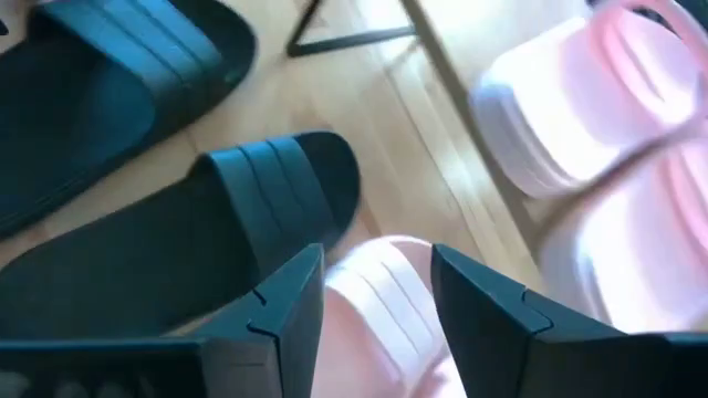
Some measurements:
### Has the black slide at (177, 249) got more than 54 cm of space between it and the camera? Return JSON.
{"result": false}

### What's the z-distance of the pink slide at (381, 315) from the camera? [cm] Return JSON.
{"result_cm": 24.7}

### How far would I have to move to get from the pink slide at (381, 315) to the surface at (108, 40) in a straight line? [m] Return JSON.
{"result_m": 0.238}

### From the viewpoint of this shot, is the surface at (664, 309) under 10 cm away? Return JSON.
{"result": false}

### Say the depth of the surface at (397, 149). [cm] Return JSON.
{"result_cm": 35.8}

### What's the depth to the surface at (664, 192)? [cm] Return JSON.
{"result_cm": 22.0}

